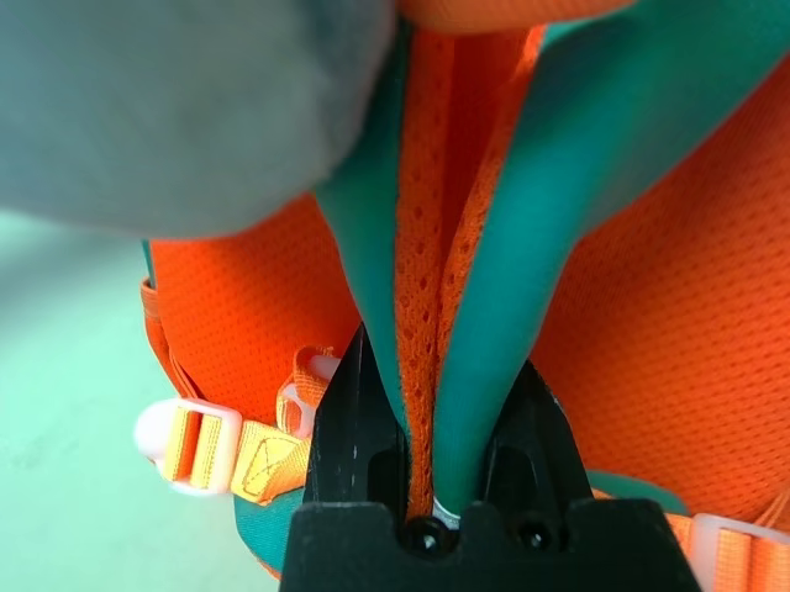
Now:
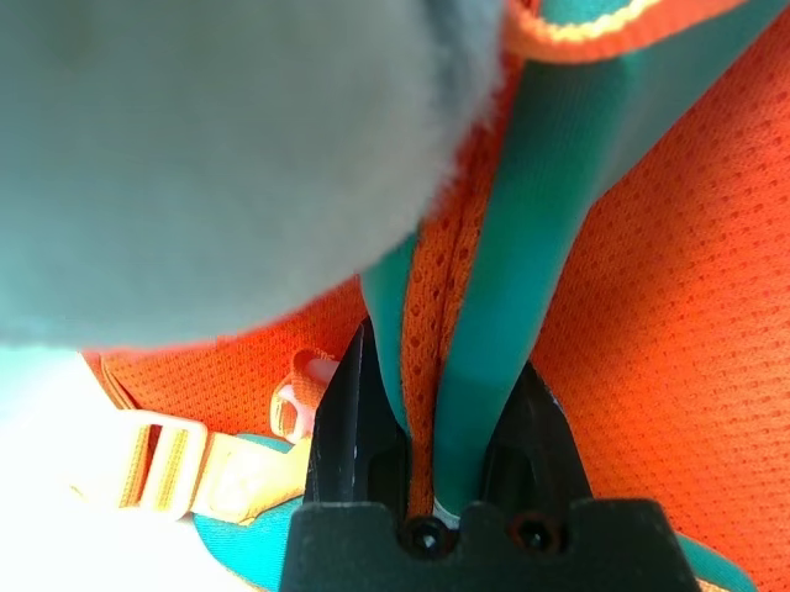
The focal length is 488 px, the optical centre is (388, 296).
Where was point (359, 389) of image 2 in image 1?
on the gripper
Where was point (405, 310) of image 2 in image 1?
moved
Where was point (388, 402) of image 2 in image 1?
on the gripper
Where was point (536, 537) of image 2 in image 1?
on the gripper
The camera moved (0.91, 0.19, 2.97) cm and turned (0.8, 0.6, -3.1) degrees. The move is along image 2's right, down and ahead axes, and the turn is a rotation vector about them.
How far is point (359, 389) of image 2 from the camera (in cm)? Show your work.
Same point in image 1: it moves with the camera, so can't triangulate
Depth ≈ 8.8 cm
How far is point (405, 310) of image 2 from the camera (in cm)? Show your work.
Same point in image 1: it moved, so can't triangulate
Depth ≈ 7.4 cm
